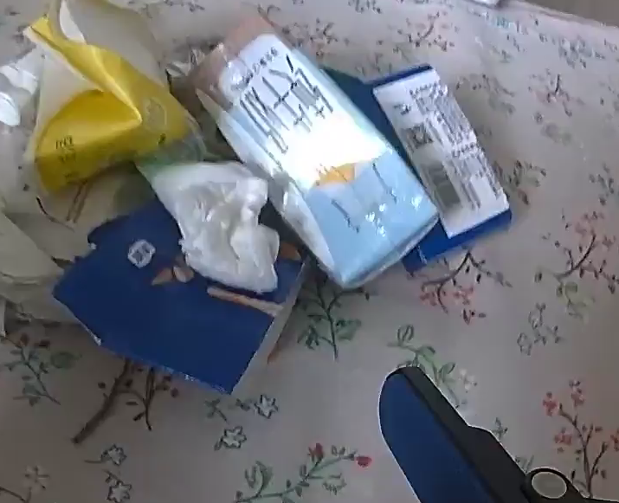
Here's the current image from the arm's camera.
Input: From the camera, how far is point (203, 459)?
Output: 7.3 in
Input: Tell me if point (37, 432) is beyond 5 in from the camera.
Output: yes
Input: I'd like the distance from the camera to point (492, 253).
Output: 10.6 in
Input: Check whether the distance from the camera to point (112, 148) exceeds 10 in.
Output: no
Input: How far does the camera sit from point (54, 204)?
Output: 7.7 in
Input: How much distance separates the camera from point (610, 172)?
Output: 13.1 in
